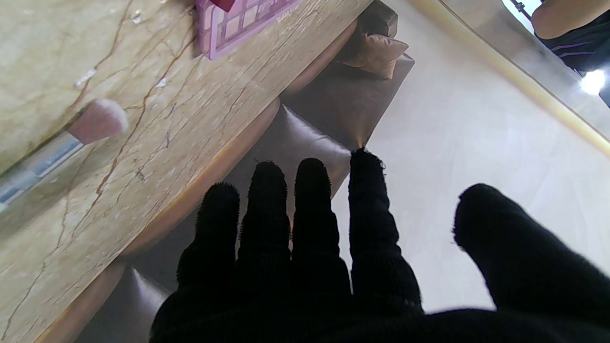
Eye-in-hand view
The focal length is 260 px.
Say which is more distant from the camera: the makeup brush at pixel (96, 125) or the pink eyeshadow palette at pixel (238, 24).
It's the pink eyeshadow palette.
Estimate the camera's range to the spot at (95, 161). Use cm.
I'd say 17.3 centimetres.
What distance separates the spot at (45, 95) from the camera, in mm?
110 millimetres from the camera.
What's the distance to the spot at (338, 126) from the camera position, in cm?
Around 57.4 centimetres.
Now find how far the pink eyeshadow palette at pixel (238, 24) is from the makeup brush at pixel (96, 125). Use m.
About 0.115 metres, straight-line.
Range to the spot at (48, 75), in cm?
Its depth is about 10.5 centimetres.
